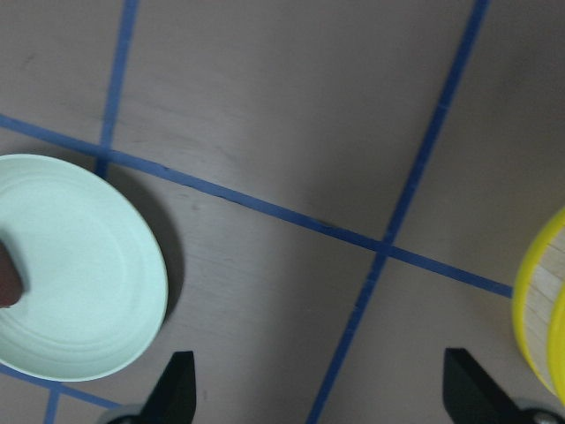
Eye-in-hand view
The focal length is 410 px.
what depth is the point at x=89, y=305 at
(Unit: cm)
36.3
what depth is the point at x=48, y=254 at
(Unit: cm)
35.3
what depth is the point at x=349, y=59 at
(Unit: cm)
30.7
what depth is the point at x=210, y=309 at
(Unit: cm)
36.3
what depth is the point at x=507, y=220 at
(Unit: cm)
33.2
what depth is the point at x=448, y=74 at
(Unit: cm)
30.6
